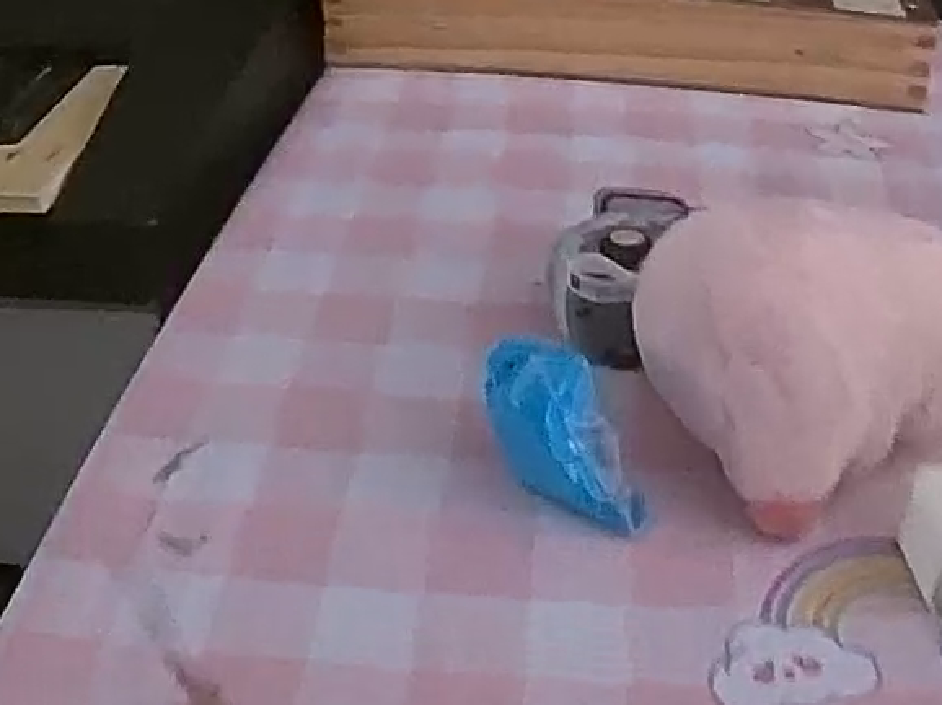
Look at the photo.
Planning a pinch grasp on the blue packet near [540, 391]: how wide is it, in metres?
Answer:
Looks like 0.030 metres.
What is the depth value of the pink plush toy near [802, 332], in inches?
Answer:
It's roughly 11.7 inches from the lens.
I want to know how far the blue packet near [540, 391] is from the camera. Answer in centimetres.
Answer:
Depth: 31.3 centimetres.
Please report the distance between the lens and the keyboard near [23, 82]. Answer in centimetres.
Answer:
Maybe 50.5 centimetres.
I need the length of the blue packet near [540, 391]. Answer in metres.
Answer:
I make the blue packet near [540, 391] about 0.052 metres.
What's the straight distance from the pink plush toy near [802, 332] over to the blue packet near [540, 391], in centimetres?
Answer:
Approximately 6.8 centimetres.
